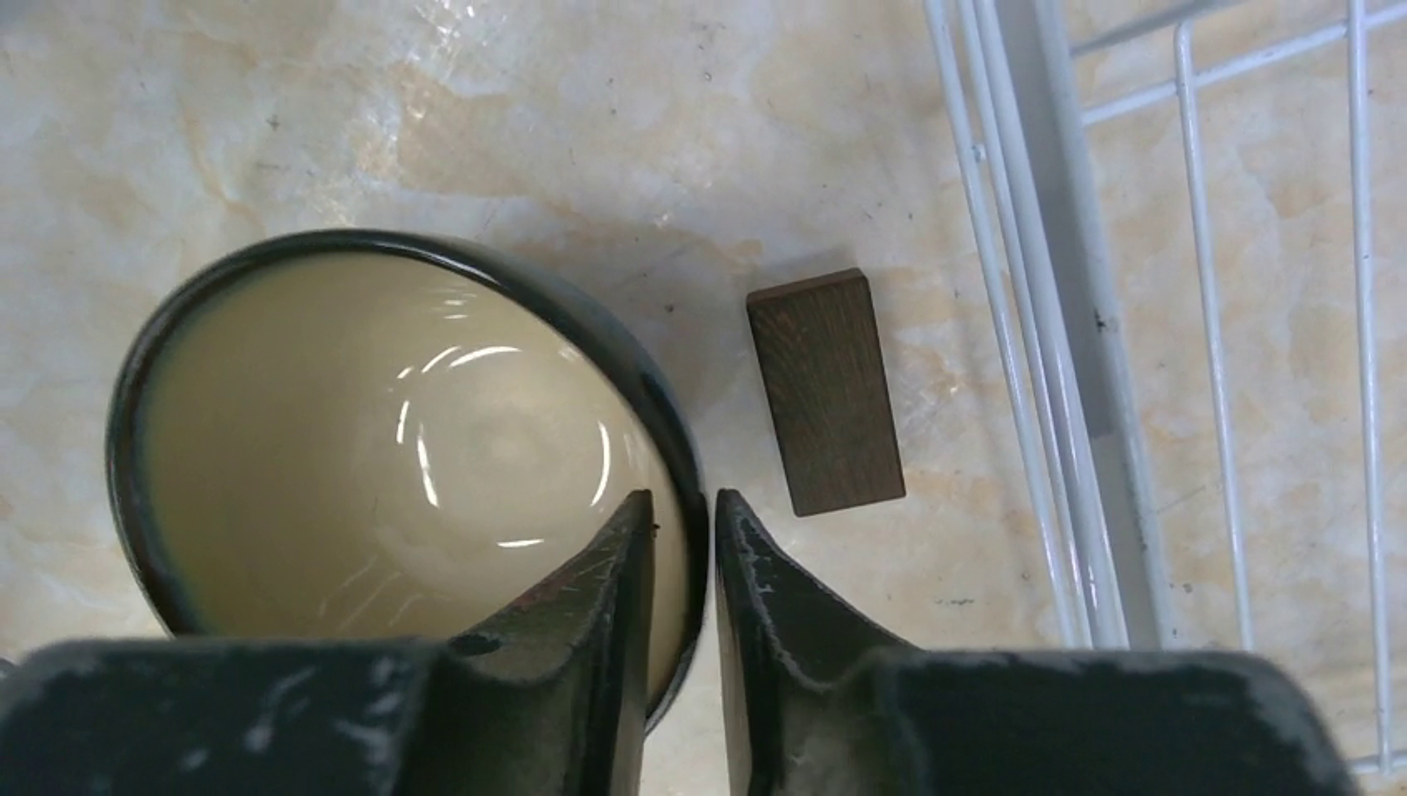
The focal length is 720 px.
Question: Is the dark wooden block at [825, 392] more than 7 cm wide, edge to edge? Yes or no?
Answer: no

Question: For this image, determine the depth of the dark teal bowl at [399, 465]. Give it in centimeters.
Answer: Maybe 18 cm.

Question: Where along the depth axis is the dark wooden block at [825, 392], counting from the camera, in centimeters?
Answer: Roughly 18 cm.

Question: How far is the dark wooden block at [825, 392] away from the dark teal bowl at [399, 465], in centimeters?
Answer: Around 11 cm, point to point.

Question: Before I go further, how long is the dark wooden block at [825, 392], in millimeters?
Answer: It's 61 mm long.

